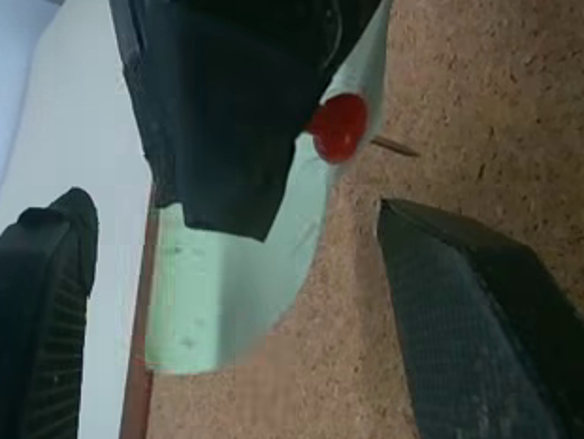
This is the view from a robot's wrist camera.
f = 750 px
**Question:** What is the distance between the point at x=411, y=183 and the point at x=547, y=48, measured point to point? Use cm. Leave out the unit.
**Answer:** 4.0

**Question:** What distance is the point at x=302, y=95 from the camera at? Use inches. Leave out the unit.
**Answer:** 2.6

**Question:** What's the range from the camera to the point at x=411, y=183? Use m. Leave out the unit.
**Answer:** 0.171

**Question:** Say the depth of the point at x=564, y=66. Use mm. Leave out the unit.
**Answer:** 146

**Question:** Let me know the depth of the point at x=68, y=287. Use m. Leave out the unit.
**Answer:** 0.083

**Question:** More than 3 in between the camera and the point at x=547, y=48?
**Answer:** yes

